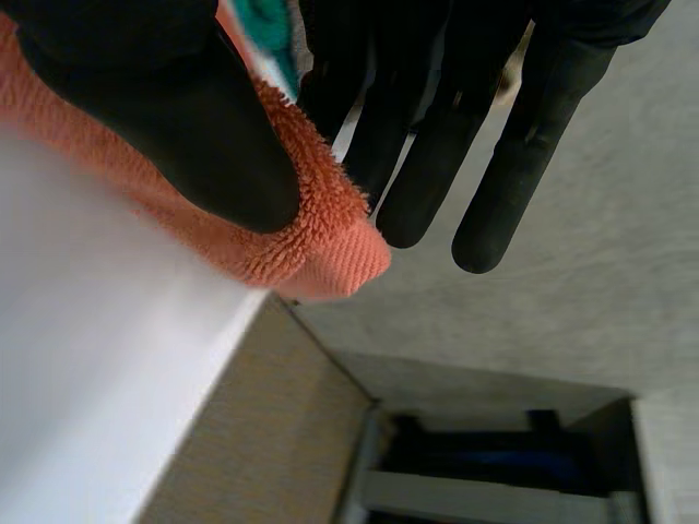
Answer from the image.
### What's the depth of pixel column 660, row 404 in this frame, in mm? Digits only.
1032

### does pixel column 430, row 447 sit closer to the lens than pixel column 300, row 438 does
nope

### Which one is closer up, pixel column 288, row 20 or pixel column 336, row 421?
pixel column 288, row 20

### Pick the farther one: pixel column 519, row 437 or pixel column 582, row 489.
pixel column 519, row 437

### I need the actual distance from pixel column 582, row 489 to pixel column 660, row 404, not the on-screen one. In mm, please. Digits only.
308

